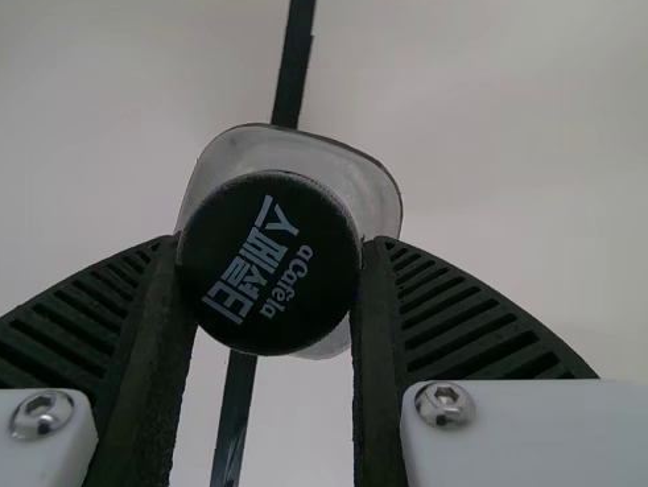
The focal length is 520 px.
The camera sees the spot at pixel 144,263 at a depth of 0.108 m.
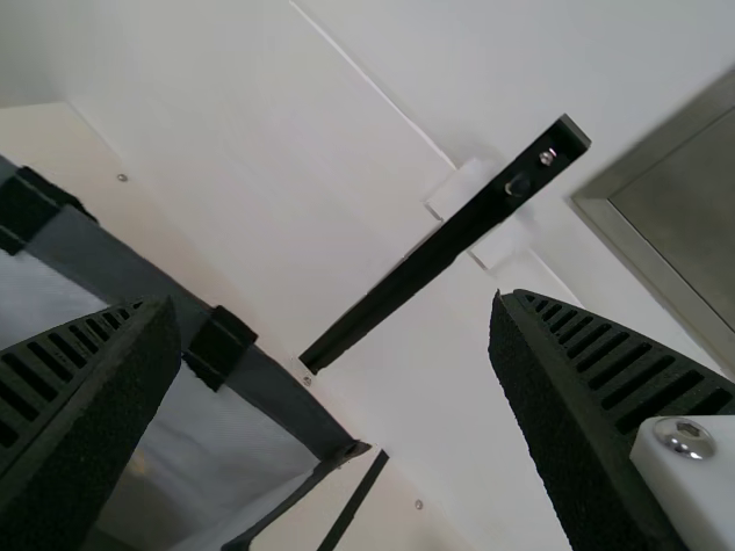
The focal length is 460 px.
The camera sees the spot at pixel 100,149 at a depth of 0.727 m.
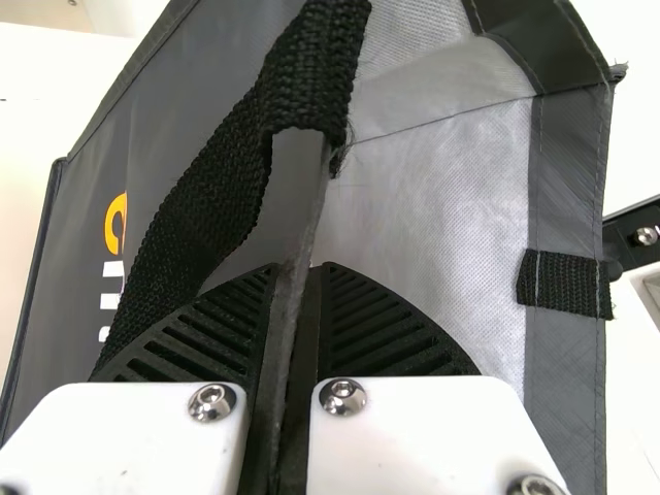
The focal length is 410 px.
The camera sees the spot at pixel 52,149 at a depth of 0.524 m.
